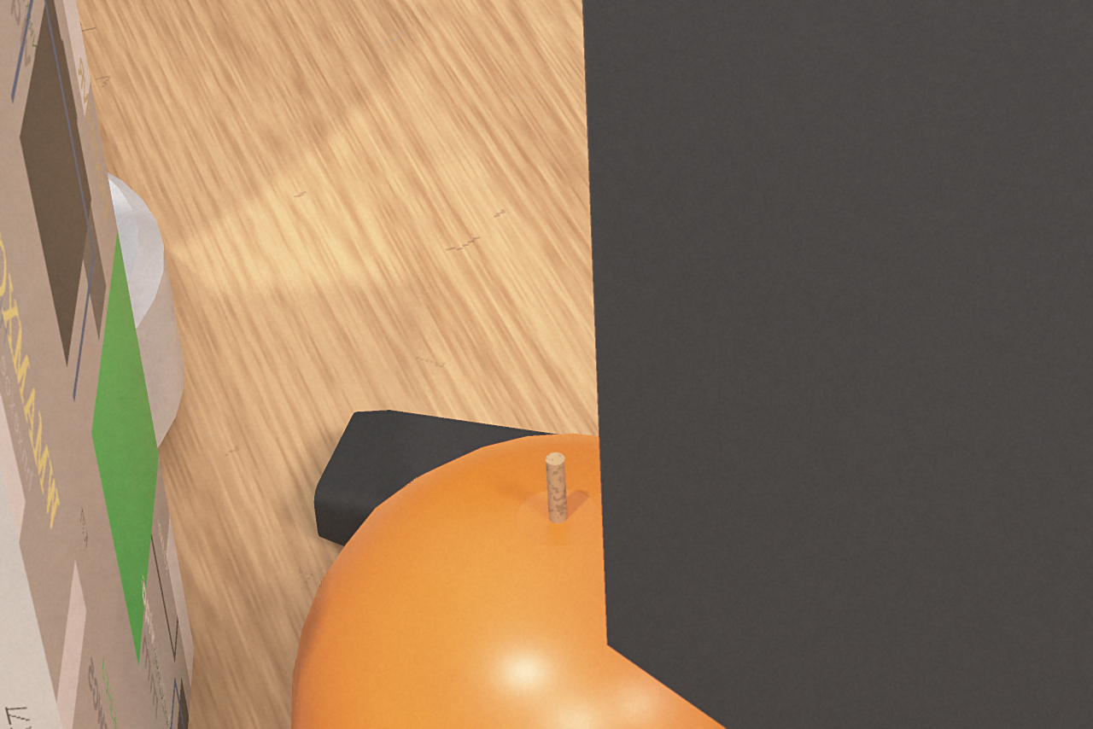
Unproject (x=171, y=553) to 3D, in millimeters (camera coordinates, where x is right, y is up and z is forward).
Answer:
(-59, -30, 398)

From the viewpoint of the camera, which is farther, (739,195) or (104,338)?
(104,338)

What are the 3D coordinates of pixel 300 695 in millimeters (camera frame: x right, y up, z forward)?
(-33, -45, 345)

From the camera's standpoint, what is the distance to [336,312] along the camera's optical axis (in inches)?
19.25

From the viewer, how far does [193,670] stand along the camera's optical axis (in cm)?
41.5

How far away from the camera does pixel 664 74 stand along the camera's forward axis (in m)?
0.22

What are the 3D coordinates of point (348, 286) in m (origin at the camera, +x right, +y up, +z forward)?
(-0.039, 0.015, 0.495)

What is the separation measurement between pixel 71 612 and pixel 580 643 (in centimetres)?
6.4

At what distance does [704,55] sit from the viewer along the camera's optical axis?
216mm

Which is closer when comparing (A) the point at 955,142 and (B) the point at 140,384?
(A) the point at 955,142

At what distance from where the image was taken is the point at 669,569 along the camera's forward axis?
25.9 cm

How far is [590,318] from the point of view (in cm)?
48.4

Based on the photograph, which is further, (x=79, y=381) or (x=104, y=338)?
(x=104, y=338)

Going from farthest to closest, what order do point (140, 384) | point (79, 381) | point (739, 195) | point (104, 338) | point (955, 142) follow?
point (140, 384), point (104, 338), point (79, 381), point (739, 195), point (955, 142)

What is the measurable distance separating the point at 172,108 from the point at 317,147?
1.44 inches

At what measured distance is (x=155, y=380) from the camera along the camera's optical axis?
0.45m

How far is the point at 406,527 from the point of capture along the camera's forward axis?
1.120ft

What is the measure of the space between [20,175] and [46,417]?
0.094 ft

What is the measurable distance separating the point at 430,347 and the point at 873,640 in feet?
0.81

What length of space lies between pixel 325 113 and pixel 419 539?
22.2cm

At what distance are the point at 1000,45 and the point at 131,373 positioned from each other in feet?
0.67

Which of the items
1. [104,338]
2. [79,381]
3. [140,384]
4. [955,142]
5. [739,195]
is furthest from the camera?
[140,384]

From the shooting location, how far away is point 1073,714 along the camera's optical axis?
22.1 cm
